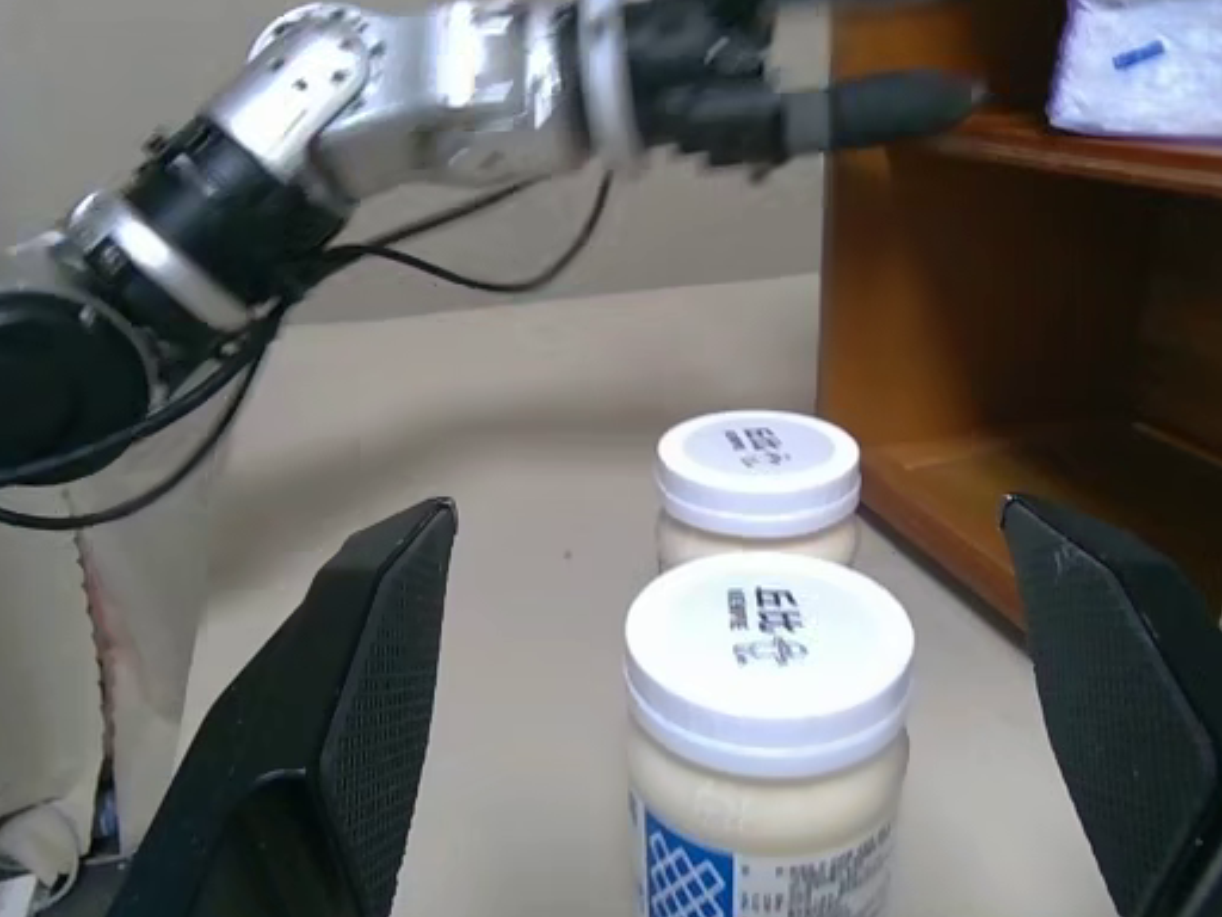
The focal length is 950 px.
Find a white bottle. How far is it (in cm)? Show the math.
Pixel: (769, 660)
Edges: (628, 751), (908, 751)
Span in pixels = 908 - 628 = 280 px
Physical span ≈ 5.3 cm
Depth = focal length × physical span / span in pixels = 950 × 5.3 / 280 = 18.0 cm
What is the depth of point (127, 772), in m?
1.17
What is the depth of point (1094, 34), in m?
0.27
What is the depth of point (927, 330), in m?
0.40
